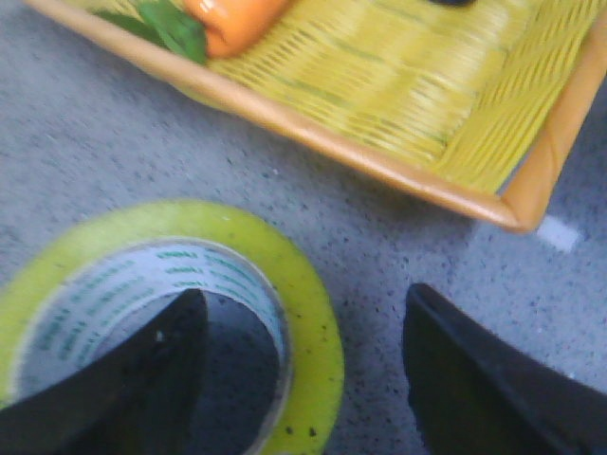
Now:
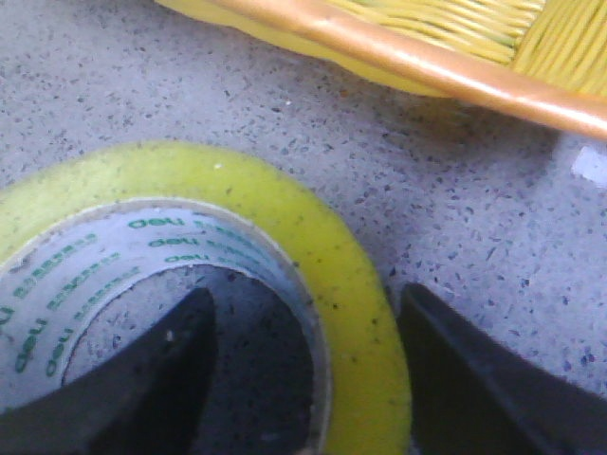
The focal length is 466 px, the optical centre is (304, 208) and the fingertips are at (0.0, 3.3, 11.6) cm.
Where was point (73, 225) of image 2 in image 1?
[121, 253]
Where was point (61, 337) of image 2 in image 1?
[90, 339]
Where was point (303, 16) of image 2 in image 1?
[289, 125]
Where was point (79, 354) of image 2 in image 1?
[99, 354]
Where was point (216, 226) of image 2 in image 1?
[220, 259]
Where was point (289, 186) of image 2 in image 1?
[273, 234]
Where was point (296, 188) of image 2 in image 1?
[278, 236]
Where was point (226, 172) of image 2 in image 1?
[230, 223]
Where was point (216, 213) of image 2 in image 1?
[222, 250]
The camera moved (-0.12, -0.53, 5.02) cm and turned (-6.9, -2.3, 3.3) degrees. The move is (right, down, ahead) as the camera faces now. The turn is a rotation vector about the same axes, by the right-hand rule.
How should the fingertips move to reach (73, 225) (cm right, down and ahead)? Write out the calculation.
Same point in image 1: (121, 253)
Lens distortion: small
Without the rotation = (121, 253) rotated by (6.9, 2.3, -3.3) degrees = (144, 206)
Parallax in x = 144 - 73 = 71 px
Pixels from centre = 144 - 304 = -160 px
Depth = (focal length * move right - pixels from centre * move ahead) / parallax = (466 * (-0.12) - (-160) * 5.02) / 71 = (-55.92 - (-803.2)) / 71 = 747.28 / 71 = 10.5 cm
Right of the camera = (x - centre x) * depth / focal length = (73 - 304) * 10.5 / 466 = -5.2 cm
Down from the camera = (y - centre y) * depth / focal length = (225 - 208) * 10.5 / 466 = 0.4 cm
Offset = (right, down, depth) - fingertips = (-5.2, 0.4, 10.5) - (0.0, 3.3, 11.6) = (-5.2, -2.9, -1.1) cm
If I closed now, would that point be between the fingertips? no
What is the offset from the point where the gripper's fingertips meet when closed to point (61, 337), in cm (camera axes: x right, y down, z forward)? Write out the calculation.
Same point in image 1: (90, 339)
Lens distortion: small
Without the rotation = (90, 339) rotated by (6.9, 2.3, -3.3) degrees = (124, 289)
Parallax in x = 124 - 61 = 63 px
Pixels from centre = 124 - 304 = -180 px
Depth = (focal length * move right - pixels from centre * move ahead) / parallax = (466 * (-0.12) - (-180) * 5.02) / 63 = (-55.92 - (-903.6)) / 63 = 847.68 / 63 = 13.5 cm
Right of the camera = (x - centre x) * depth / focal length = (61 - 304) * 13.5 / 466 = -7.0 cm
Down from the camera = (y - centre y) * depth / focal length = (337 - 208) * 13.5 / 466 = 3.7 cm
Offset = (right, down, depth) - fingertips = (-7.0, 3.7, 13.5) - (0.0, 3.3, 11.6) = (-7.0, 0.4, 1.9) cm
If I closed now, would that point be between the fingertips? no
